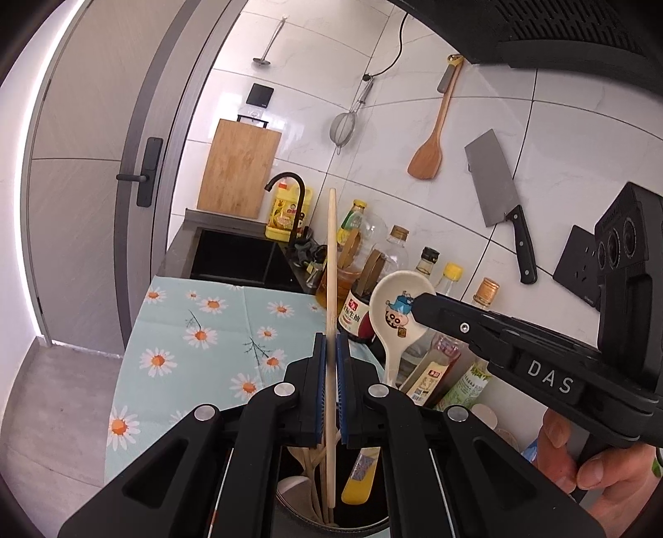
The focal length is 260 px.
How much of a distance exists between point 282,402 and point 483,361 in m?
0.349

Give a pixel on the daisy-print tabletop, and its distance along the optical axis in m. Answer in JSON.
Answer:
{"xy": [216, 331], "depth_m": 0.422}

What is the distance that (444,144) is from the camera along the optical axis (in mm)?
484

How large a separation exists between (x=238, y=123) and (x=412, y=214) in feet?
2.348

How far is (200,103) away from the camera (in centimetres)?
69.8

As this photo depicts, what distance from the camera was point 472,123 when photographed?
1.345ft

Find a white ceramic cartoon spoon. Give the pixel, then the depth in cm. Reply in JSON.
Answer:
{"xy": [394, 315], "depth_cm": 15.6}

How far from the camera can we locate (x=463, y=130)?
43.2 centimetres

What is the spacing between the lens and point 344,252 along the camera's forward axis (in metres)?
0.586

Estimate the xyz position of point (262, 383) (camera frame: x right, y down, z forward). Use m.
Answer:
(-0.109, 0.163, 0.357)

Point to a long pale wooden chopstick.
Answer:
[332, 265]

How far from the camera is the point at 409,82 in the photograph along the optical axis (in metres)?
0.593

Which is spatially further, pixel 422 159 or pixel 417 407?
pixel 422 159

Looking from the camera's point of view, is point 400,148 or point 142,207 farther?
point 142,207

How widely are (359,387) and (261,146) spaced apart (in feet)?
3.227

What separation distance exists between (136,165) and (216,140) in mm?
351

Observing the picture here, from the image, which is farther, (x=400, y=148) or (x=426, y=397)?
(x=400, y=148)

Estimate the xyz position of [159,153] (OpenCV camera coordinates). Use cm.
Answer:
(-66.6, -47.4, 72.9)

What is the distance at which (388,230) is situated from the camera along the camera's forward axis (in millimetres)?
593

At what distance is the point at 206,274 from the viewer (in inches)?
36.45
